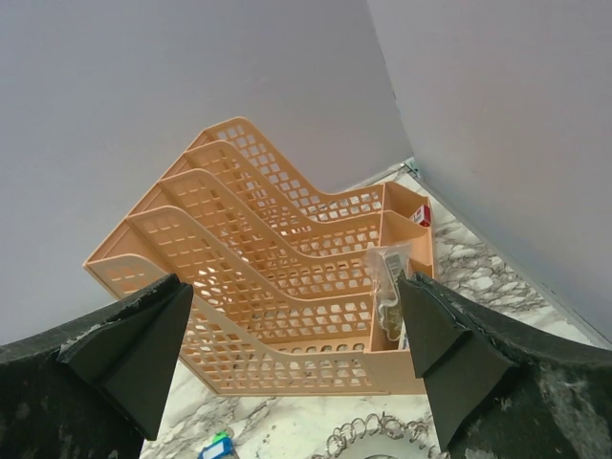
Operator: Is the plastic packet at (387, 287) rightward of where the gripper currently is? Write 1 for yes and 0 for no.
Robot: 1
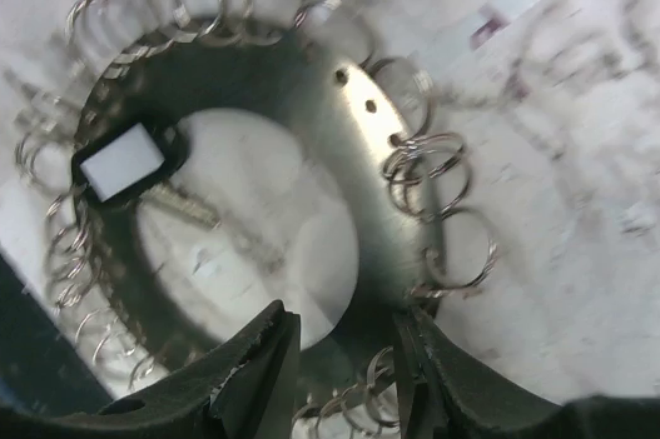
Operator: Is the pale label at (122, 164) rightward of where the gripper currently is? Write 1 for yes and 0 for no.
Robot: 0
